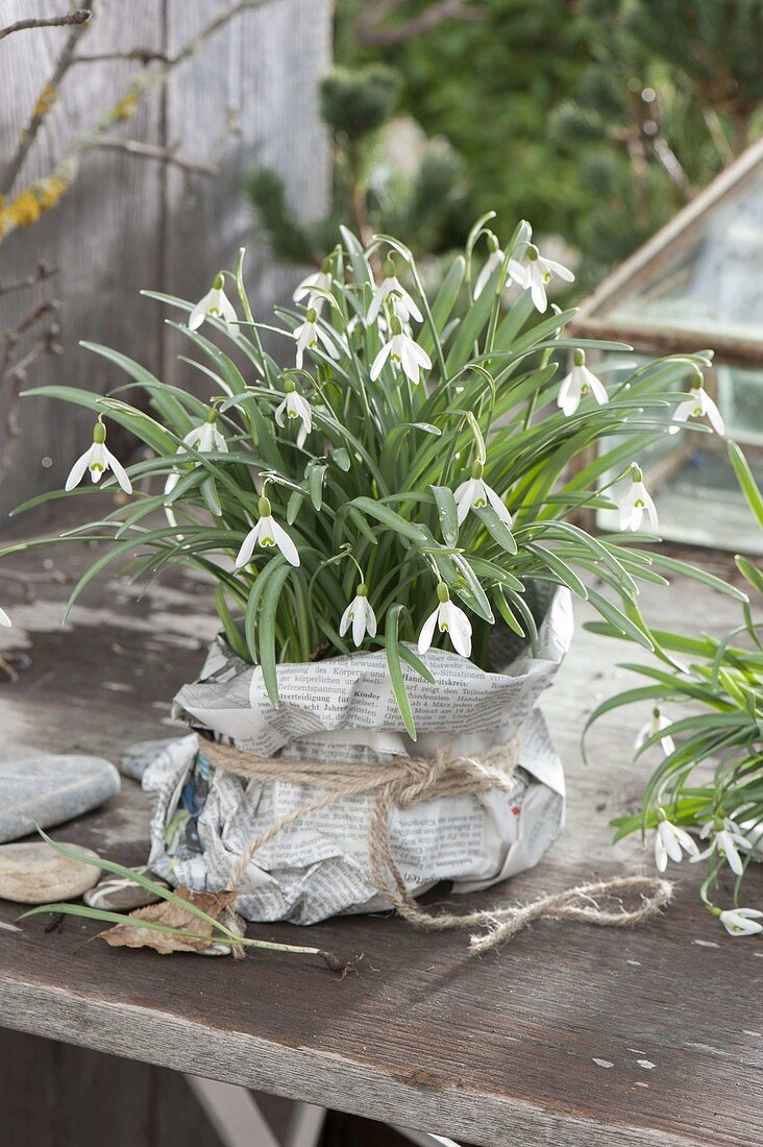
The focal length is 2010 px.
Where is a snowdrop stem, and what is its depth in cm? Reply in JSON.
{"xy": [249, 313], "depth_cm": 86.1}
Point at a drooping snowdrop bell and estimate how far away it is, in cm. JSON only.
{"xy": [98, 463], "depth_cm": 83.1}
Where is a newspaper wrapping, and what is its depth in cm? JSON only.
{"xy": [366, 737], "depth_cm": 86.9}
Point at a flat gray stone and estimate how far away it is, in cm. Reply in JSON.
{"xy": [123, 893], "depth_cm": 89.5}
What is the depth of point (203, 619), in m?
1.241
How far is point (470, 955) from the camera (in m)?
0.876
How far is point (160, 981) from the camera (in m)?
0.844
